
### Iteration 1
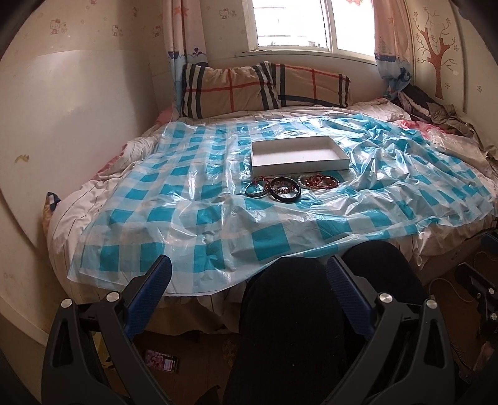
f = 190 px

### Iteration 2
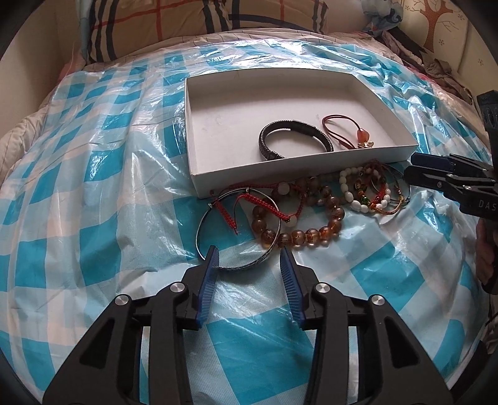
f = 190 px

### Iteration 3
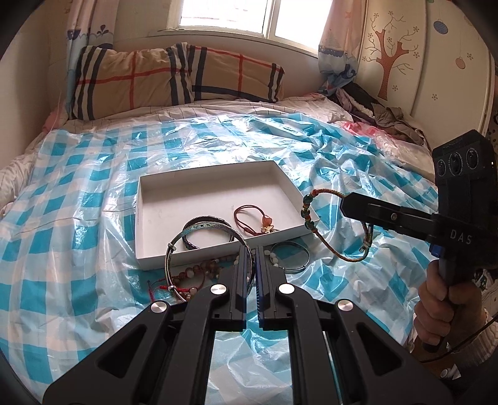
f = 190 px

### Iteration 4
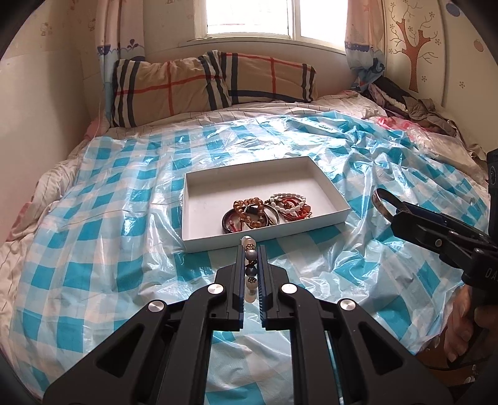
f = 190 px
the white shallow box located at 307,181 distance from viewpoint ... 41.8 cm
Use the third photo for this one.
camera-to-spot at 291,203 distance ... 38.1 cm
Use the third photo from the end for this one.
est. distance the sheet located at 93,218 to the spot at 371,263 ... 24.8 cm
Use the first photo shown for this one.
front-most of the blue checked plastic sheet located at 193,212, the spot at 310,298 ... the spot at 310,298
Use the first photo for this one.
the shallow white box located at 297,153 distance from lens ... 61.5 cm
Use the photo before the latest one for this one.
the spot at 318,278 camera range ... 25.1 cm
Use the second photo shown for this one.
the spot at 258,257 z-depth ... 13.4 cm
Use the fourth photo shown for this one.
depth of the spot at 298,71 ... 93.7 cm
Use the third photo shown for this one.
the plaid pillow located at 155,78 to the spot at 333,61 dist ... 116.4 cm
